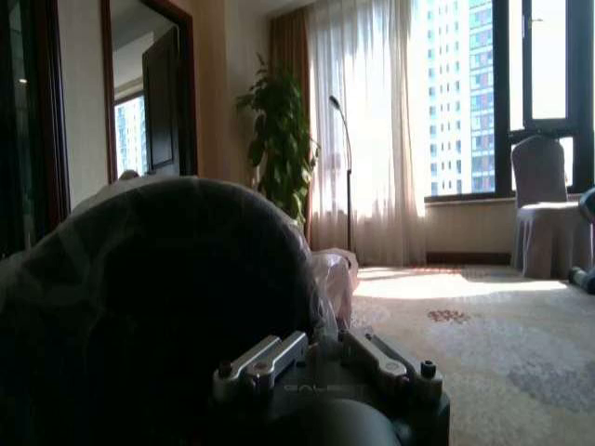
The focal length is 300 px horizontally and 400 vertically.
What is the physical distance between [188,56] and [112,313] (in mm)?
3427

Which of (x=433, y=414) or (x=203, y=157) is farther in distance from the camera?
(x=203, y=157)

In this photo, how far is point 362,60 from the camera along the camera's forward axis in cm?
337.1

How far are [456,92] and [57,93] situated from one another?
332.6cm

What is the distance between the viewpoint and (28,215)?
1.75 metres

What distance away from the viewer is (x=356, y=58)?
11.153 ft

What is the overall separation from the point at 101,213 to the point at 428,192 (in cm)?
344.0

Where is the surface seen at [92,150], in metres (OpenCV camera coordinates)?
(-1.503, -0.432, 2.197)

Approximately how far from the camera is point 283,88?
2.92 metres

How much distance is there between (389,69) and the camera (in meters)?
3.23

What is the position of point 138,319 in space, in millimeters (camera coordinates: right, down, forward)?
(-105, 44, 199)

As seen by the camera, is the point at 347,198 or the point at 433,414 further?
the point at 347,198

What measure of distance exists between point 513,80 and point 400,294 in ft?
6.87

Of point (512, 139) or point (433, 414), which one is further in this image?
point (512, 139)

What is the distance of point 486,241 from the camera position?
290.3 centimetres

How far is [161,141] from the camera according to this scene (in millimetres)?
3334

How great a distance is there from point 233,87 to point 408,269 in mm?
2236

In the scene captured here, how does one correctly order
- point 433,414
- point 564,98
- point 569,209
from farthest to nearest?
point 564,98 > point 569,209 > point 433,414

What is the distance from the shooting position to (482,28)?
2996 millimetres

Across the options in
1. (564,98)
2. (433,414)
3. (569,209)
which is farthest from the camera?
(564,98)

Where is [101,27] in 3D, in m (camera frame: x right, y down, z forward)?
(-1.491, -1.146, 2.282)

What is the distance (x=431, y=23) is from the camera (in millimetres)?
3173

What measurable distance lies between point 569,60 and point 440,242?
5.261 feet
